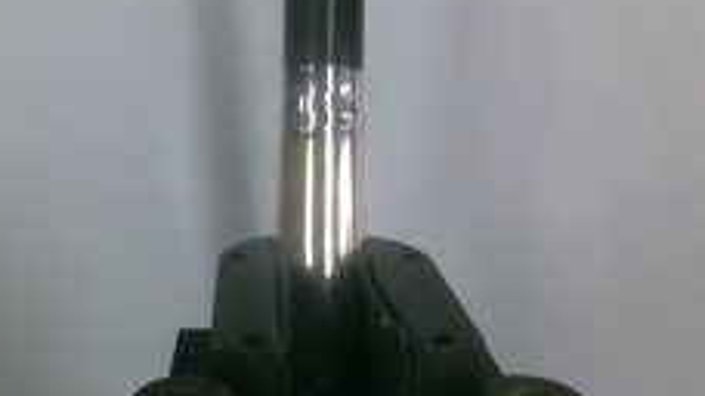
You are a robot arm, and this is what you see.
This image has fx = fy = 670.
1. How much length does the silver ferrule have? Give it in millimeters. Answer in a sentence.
That's around 26mm.
